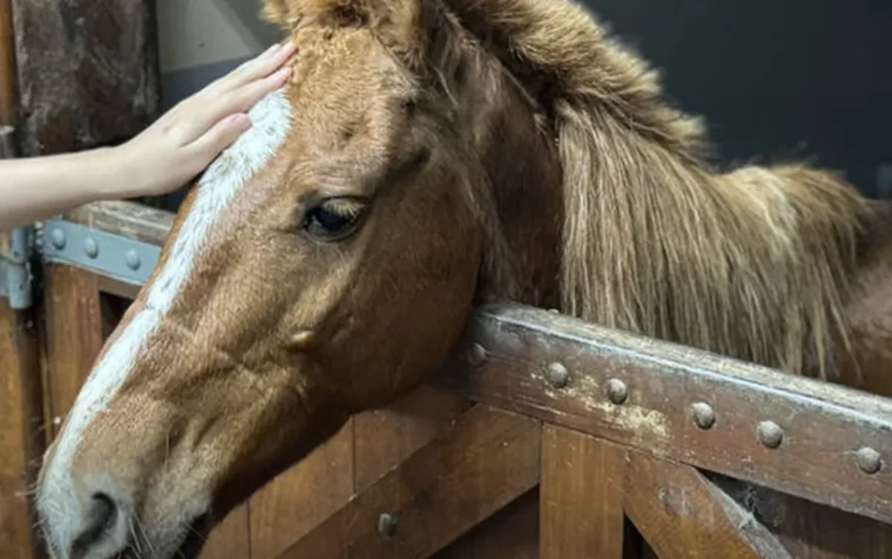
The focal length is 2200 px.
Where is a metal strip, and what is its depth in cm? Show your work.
Pixel: (99, 251)
Endpoints: (44, 236), (154, 266)
Size in pixels = sqrt((154 - 44)^2 + (266 - 236)^2) = 114 px
Physical size: about 15.0 cm
Depth = focal length * physical size / size in pixels = 2200 * 15.0 / 114 = 289.5 cm
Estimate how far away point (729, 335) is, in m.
2.564
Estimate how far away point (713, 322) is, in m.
2.546
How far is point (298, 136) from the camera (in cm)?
231.9
